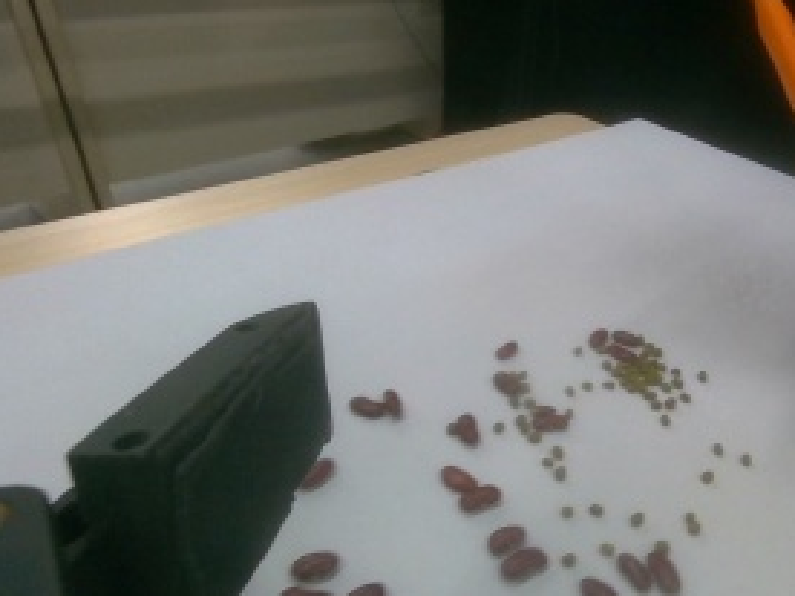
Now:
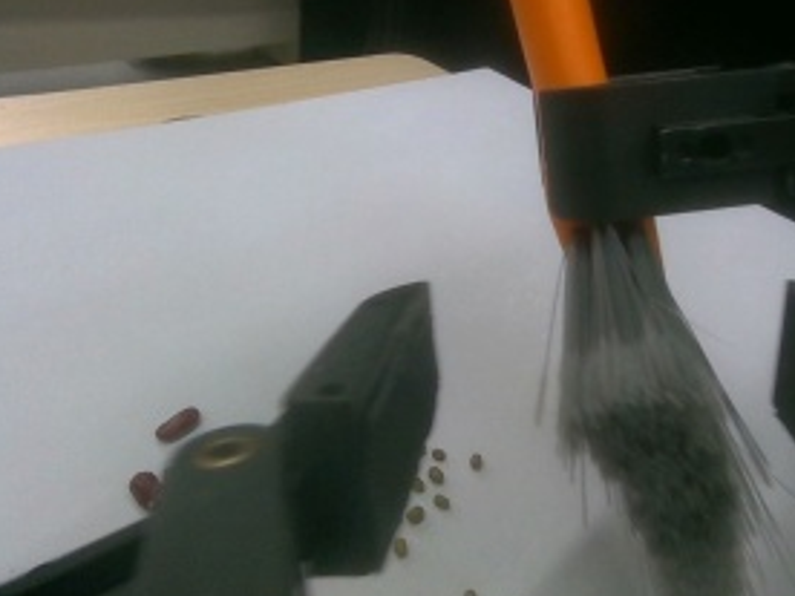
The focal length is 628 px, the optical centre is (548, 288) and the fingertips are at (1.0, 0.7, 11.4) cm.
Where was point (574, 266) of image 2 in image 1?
out of view
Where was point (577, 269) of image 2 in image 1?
out of view
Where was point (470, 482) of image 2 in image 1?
[700, 389]
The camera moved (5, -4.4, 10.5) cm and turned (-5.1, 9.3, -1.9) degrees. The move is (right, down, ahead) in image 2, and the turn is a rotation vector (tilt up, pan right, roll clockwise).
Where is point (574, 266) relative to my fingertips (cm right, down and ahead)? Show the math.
In image 1: out of view, so can't triangulate
Depth by eye ≈ 12.0 cm
Right of the camera = (x - centre x) · depth / focal length = (574 - 548) · 12.0 / 628 = 0.5 cm
Down from the camera = (y - centre y) · depth / focal length = (266 - 288) · 12.0 / 628 = -0.4 cm
Offset = (right, down, depth) - fingertips = (0.5, -0.4, 12.0) - (1.0, 0.7, 11.4) = (-0.5, -1.1, 0.6) cm
If I closed now, would that point be between the fingertips? maybe
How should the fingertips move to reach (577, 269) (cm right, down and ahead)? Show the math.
In image 1: out of view, so can't triangulate
Depth by eye ≈ 11.9 cm
Right of the camera = (x - centre x) · depth / focal length = (577 - 548) · 11.9 / 628 = 0.5 cm
Down from the camera = (y - centre y) · depth / focal length = (269 - 288) · 11.9 / 628 = -0.4 cm
Offset = (right, down, depth) - fingertips = (0.5, -0.4, 11.9) - (1.0, 0.7, 11.4) = (-0.5, -1.1, 0.5) cm
If I closed now, would that point be between the fingertips? maybe
